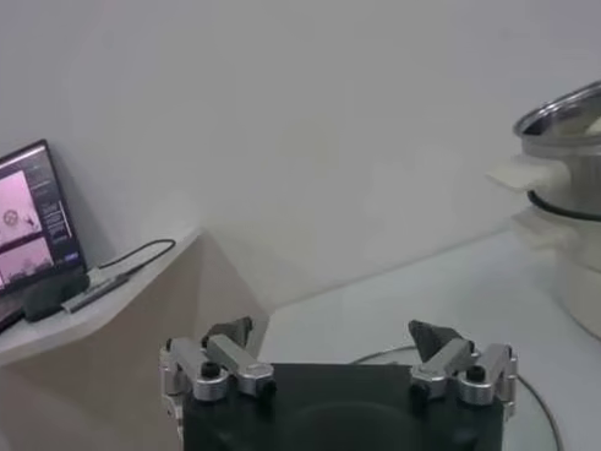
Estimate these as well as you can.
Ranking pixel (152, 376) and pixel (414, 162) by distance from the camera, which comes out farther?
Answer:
pixel (152, 376)
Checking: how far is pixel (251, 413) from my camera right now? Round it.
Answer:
~0.14 metres
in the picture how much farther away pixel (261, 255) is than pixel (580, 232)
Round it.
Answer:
~0.42 metres
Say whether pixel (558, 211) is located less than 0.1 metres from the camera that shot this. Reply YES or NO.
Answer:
NO
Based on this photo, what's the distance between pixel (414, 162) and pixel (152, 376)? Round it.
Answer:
~0.69 metres
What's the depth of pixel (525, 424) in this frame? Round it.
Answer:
~0.35 metres
